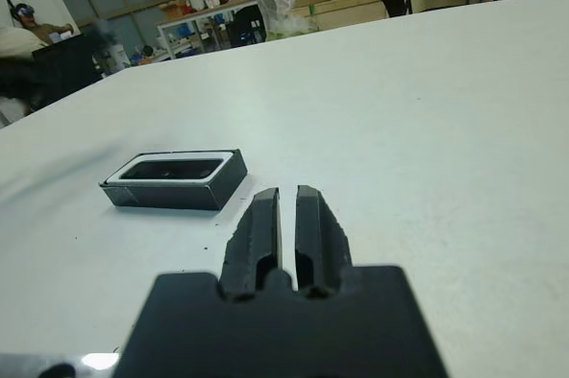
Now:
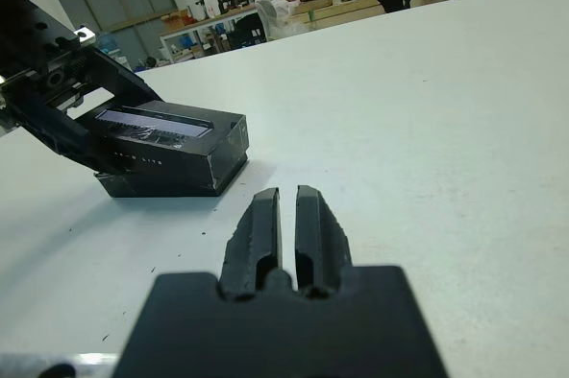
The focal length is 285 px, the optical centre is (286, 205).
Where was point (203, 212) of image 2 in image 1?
[204, 225]
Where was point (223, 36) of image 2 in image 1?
[222, 27]
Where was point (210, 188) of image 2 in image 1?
[211, 201]
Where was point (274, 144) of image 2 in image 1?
[272, 156]
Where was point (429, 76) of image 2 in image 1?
[424, 92]
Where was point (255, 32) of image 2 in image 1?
[254, 23]
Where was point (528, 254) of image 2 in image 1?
[503, 285]
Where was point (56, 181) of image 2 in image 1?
[56, 183]
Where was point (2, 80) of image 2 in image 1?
moved
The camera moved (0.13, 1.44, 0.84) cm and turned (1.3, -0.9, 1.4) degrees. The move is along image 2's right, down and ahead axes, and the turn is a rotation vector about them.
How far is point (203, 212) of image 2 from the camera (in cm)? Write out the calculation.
In image 1: (204, 225)
Lens distortion: small
With the camera's turn undone = (204, 225) rotated by (-1.3, 0.9, -1.4) degrees = (209, 233)
Shift in y = 233 - 212 = 21 px
Pixels from centre = 233 - 205 = 28 px
Depth = (focal length * move down - pixels from centre * move ahead) / shift = (285 * 1.44 - 28 * 0.84) / 21 = (410.4 - 23.52) / 21 = 386.88 / 21 = 18.4 cm
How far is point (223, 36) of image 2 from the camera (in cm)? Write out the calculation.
In image 1: (222, 27)
Lens distortion: small
With the camera's turn undone = (222, 27) rotated by (-1.3, 0.9, -1.4) degrees = (223, 38)
Shift in y = 38 - 36 = 2 px, too small to triangulate
Depth: about 371.3 cm
